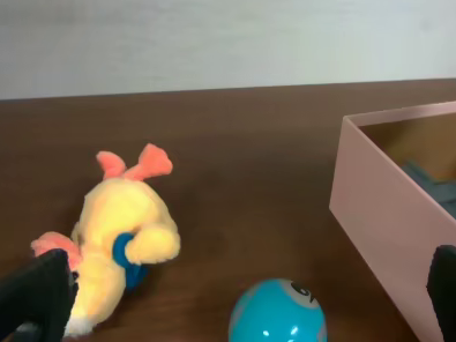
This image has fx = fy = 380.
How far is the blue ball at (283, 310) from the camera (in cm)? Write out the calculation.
Physical size ≈ 5.0 cm
Edge pixels: (234, 310), (321, 310)
Size in pixels = 321 - 234 = 87 px
Distance = focal length * physical size / size in pixels = 380 * 5.0 / 87 = 21.8 cm
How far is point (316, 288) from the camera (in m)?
0.291
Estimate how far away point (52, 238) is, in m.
0.255
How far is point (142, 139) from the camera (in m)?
0.484
